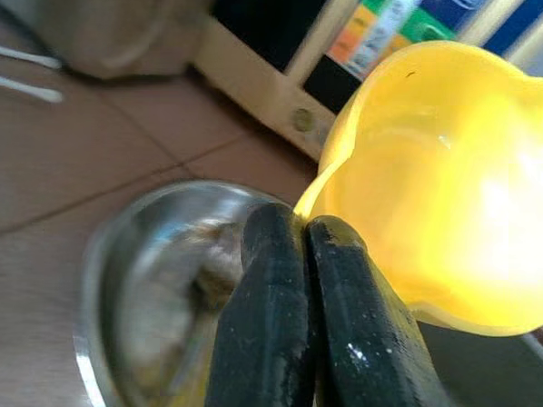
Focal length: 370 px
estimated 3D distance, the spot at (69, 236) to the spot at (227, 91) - 0.195 metres
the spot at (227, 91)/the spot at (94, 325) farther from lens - the spot at (227, 91)
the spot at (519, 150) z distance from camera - 0.165 metres
